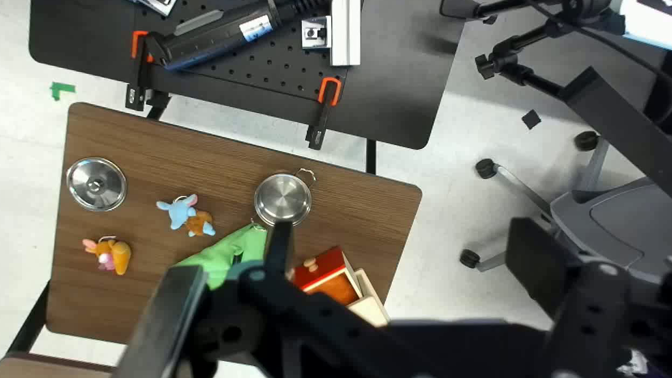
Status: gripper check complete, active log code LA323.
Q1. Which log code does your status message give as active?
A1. The active log code is LA323.

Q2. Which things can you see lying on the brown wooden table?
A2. Metal lid, small pot, plush toys, green cloth, wooden box with a red part

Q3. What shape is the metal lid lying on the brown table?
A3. Round

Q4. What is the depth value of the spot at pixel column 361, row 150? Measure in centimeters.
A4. 131 centimeters

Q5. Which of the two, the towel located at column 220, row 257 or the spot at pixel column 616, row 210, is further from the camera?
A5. The spot at pixel column 616, row 210

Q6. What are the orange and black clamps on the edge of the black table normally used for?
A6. Holding things firmly in place

